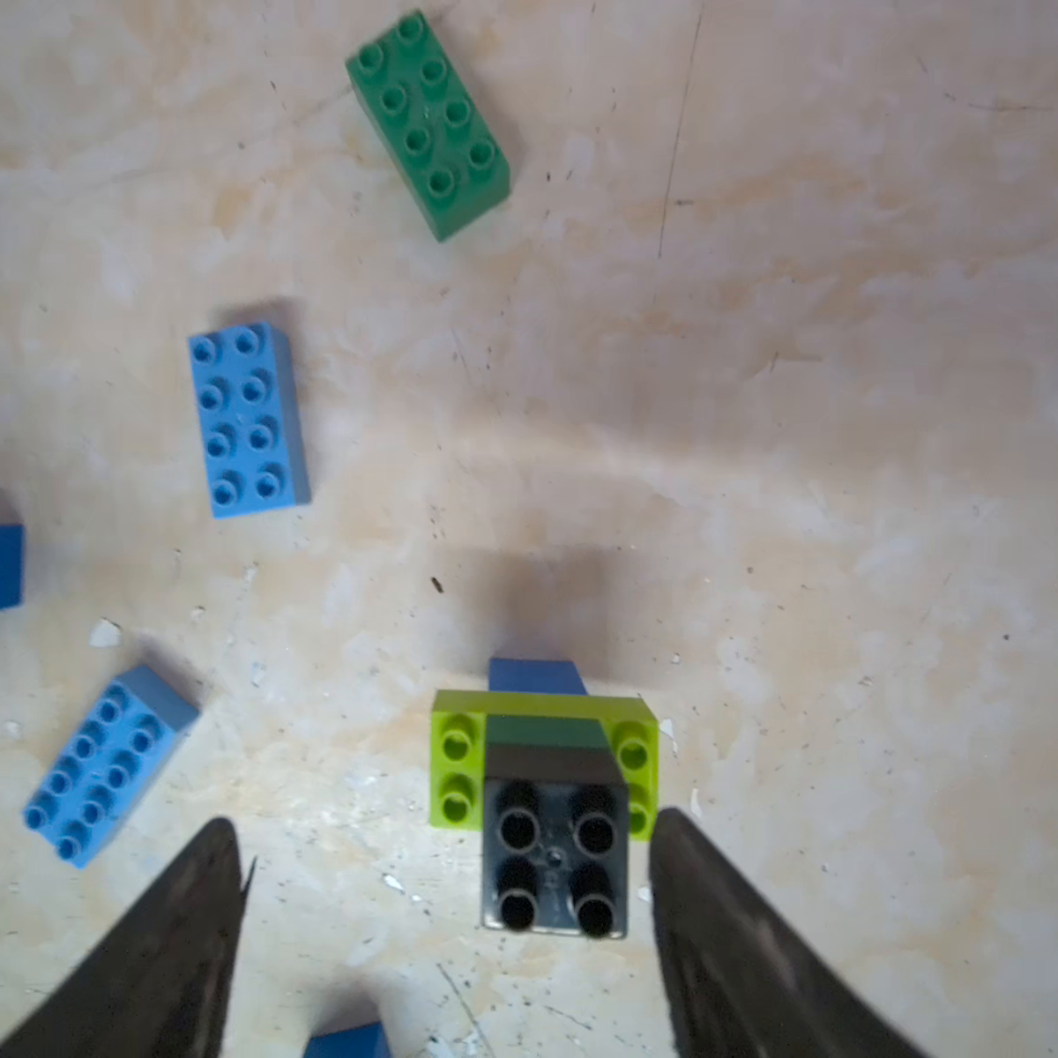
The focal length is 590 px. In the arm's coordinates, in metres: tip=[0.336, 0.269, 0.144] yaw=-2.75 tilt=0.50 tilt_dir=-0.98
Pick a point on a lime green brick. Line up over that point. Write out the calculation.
Lime green brick: pixel (465, 711)
Where the gripper would land: (474, 710)
Gap right in the image ≈ -0.002 m
Gap up in the image ≈ 0.000 m
Image right, in the arm's axes = (cos(yaw), sin(yaw)) = (cos(-2.75), sin(-2.75)) = (-0.924, -0.382)
Image up, in the arm's axes = (-sin(yaw), cos(yaw)) = (0.382, -0.924)
Move = gap right × image right + gap up × image up = -0.002 × (-0.924, -0.382) + 0.000 × (0.382, -0.924) = (0.002, 0.001) m
New position = tip + move = (0.336, 0.269) + (0.002, 0.001) = (0.338, 0.270) m
Length of the move = √(0.002² + 0.001²) = 0.002 m
Lined up before the move (within 0.02 m)? 0.002 < 0.02, so yes
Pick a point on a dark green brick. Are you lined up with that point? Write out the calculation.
Dark green brick: pixel (418, 104)
Where the gripper would land: (474, 710)
Gap right in the image ≈ -0.023 m
Gap up in the image ≈ 0.186 m
Image right, in the arm's axes = (cos(yaw), sin(yaw)) = (cos(-2.75), sin(-2.75)) = (-0.924, -0.382)
Image up, in the arm's axes = (-sin(yaw), cos(yaw)) = (0.382, -0.924)
Move = gap right × image right + gap up × image up = -0.023 × (-0.924, -0.382) + 0.186 × (0.382, -0.924) = (0.092, -0.163) m
New position = tip + move = (0.336, 0.269) + (0.092, -0.163) = (0.428, 0.106) m
Length of the move = √(0.092² + (-0.163)²) = 0.187 m
Lined up (within 0.02 m)? 0.187 ≥ 0.02, so no
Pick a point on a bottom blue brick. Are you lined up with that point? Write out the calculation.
Bottom blue brick: pixel (141, 718)
Where the gripper would land: (474, 710)
Gap right in the image ≈ -0.126 m
Gap up in the image ≈ -0.018 m
Image right, in the arm's axes = (cos(yaw), sin(yaw)) = (cos(-2.75), sin(-2.75)) = (-0.924, -0.382)
Image up, in the arm's axes = (-sin(yaw), cos(yaw)) = (0.382, -0.924)
Move = gap right × image right + gap up × image up = -0.126 × (-0.924, -0.382) + (-0.018) × (0.382, -0.924) = (0.110, 0.065) m
New position = tip + move = (0.336, 0.269) + (0.110, 0.065) = (0.446, 0.334) m
Length of the move = √(0.110² + 0.065²) = 0.128 m
Lined up (within 0.02 m)? 0.128 ≥ 0.02, so no
